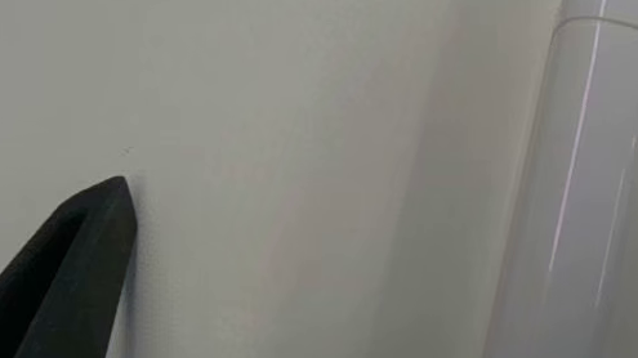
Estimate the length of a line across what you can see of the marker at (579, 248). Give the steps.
True size ≈ 1.6 cm
Edge pixels: (509, 234), (619, 256)
Size in pixels = √((619 − 509)² + (256 − 234)²) = 112 px
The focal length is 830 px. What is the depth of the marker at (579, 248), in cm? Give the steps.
Distance = focal length × true size / size in pixels = 830 × 1.6 / 112 = 11.9 cm
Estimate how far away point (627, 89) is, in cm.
11.9
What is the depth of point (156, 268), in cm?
13.0
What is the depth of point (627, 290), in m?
0.131
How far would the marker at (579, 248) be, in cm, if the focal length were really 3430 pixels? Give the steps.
Distance = focal length × true size / size in pixels = 3430 × 1.6 / 112 = 49.0 cm
